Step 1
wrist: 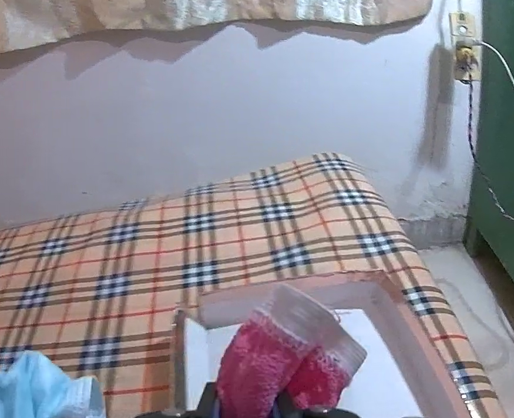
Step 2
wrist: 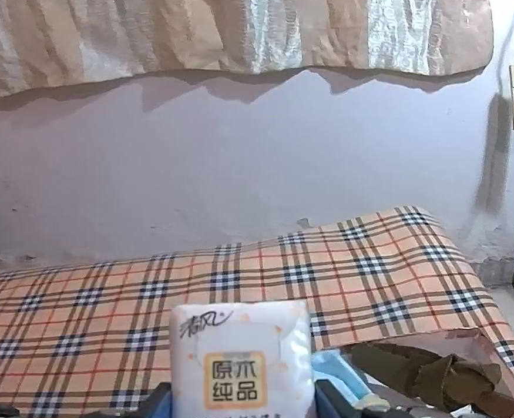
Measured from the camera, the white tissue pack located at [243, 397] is 4.8 inches away.
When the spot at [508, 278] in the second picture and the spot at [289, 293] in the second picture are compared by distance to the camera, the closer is the spot at [289, 293] in the second picture.
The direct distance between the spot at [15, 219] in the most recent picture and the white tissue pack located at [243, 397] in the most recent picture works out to 49.6 inches.
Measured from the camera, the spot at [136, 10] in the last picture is 36.0 inches away.
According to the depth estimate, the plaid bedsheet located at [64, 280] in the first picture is 18.8 inches from the camera.
